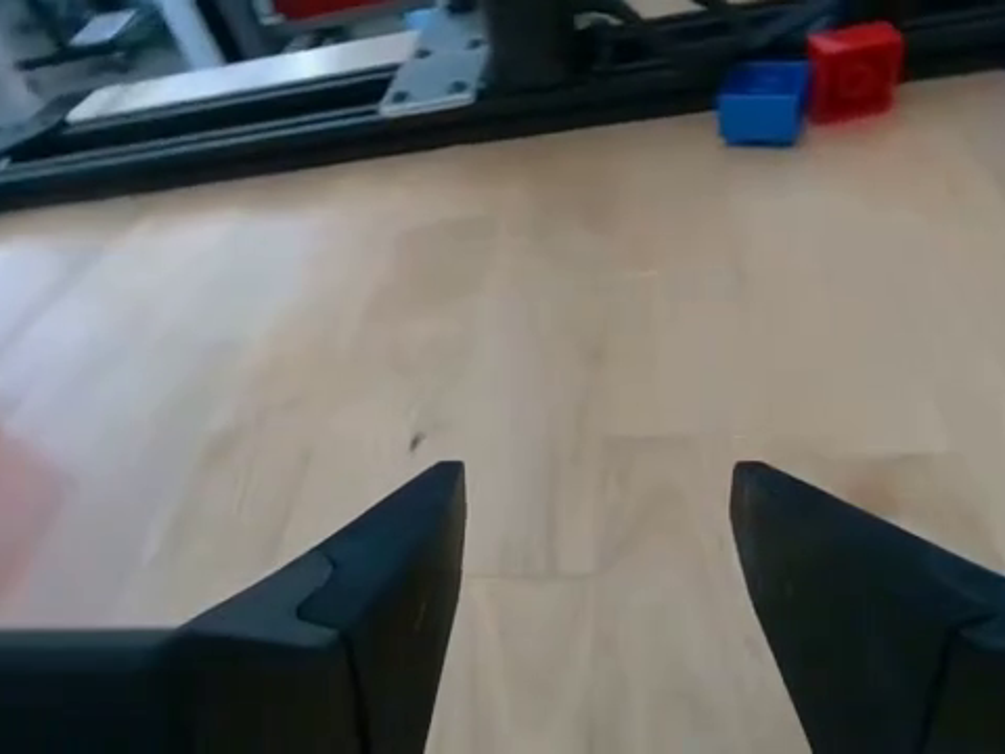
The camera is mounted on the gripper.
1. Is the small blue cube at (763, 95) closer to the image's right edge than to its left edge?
Yes.
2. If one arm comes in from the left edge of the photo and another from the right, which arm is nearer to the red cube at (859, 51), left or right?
Right.
